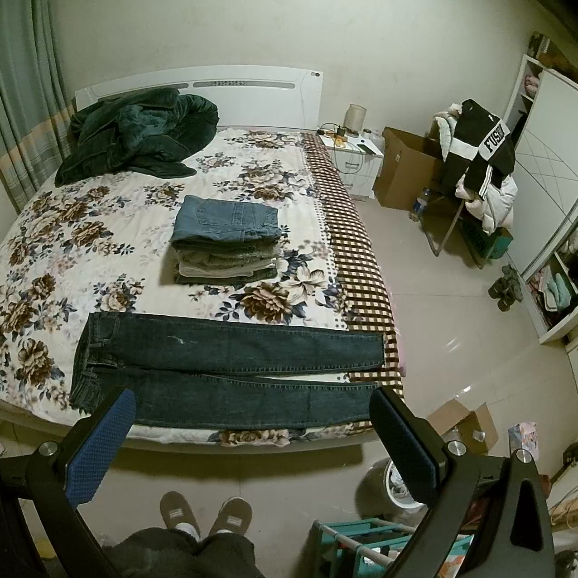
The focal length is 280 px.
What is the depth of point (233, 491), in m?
0.859
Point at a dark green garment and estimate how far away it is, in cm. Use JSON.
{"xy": [144, 132], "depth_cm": 106.6}
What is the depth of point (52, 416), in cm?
58.8
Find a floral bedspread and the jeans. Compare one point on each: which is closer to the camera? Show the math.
Floral bedspread: at (86, 246), depth: about 87.9 cm
Jeans: at (192, 373), depth: about 68.6 cm
Compare the depths: 68.6 < 87.9
Closer to the camera: jeans
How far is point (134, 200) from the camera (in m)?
1.029
